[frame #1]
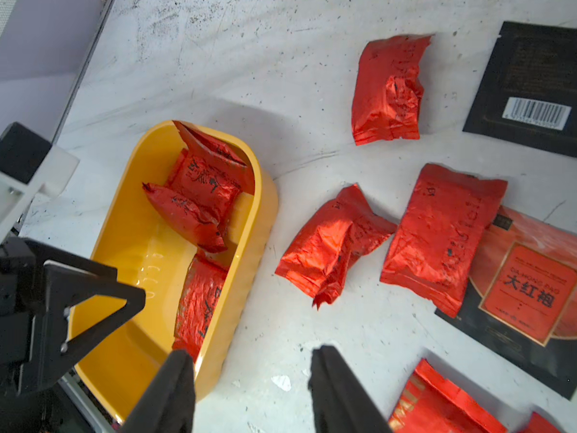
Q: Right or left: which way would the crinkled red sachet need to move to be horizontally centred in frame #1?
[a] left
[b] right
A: [a] left
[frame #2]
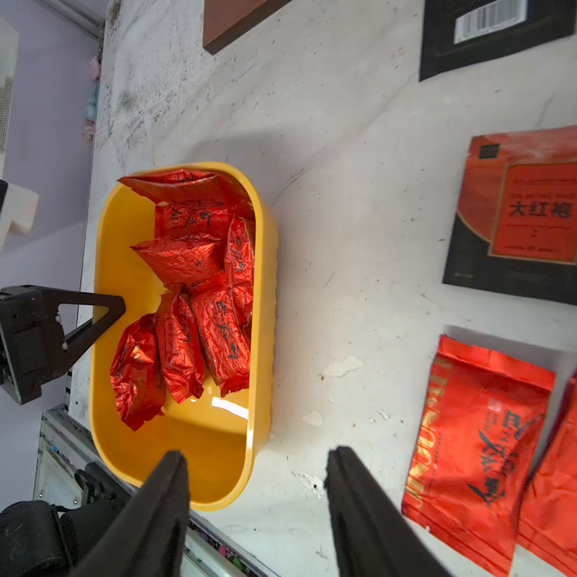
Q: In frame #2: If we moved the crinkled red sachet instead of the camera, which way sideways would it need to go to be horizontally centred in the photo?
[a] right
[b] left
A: [a] right
